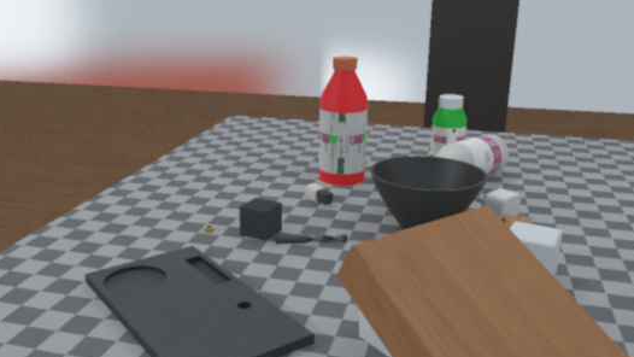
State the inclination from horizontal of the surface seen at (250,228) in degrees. 90°
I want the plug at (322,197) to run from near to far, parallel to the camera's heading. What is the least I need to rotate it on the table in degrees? 34°
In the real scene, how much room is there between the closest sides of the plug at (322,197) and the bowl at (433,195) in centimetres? 6 cm
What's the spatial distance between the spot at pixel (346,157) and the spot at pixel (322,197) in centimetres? 8 cm
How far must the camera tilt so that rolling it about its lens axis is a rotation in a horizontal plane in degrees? 72°
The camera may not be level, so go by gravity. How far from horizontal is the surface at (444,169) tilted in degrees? 67°
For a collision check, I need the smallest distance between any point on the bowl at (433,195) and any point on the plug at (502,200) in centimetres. 3 cm
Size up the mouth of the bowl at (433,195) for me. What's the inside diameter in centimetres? 11 cm
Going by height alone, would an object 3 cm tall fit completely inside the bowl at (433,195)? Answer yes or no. yes
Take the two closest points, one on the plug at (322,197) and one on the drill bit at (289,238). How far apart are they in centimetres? 9 cm
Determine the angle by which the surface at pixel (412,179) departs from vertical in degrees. 29°
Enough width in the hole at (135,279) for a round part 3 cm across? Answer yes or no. yes
